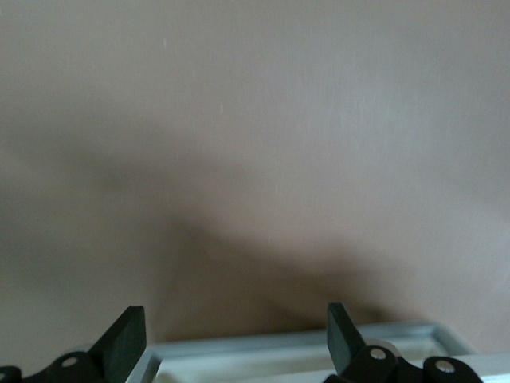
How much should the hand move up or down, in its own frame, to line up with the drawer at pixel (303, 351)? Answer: Down by 82 millimetres.
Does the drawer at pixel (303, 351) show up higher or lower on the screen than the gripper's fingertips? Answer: Lower.
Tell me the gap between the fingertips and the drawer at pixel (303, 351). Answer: 135 millimetres.
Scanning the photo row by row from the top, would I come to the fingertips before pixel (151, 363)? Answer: Yes.
